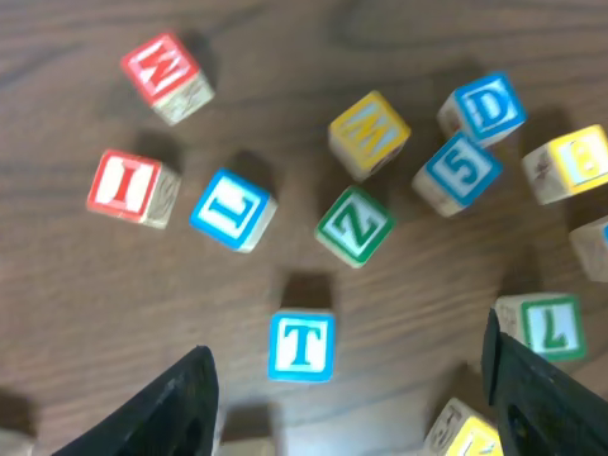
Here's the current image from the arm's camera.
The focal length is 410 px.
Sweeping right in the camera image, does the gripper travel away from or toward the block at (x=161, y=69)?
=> Away from
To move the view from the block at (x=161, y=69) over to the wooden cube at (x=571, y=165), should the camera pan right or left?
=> Right
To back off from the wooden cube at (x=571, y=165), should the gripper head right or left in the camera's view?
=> Left
